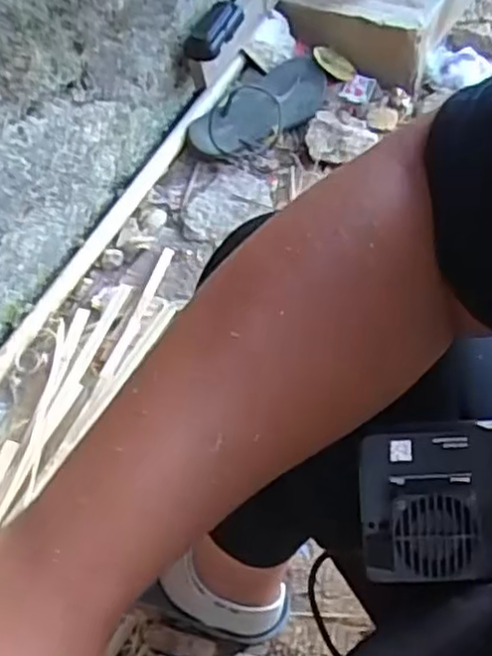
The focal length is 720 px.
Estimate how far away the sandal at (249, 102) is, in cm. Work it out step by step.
Endpoints: (191, 146), (325, 74)
True size ≈ 22.1 cm
Size in pixels = √((325 - 191)² + (146 - 74)²) = 152 px
Distance from the camera = focal length × true size / size in pixels = 720 × 22.1 / 152 = 104.7 cm
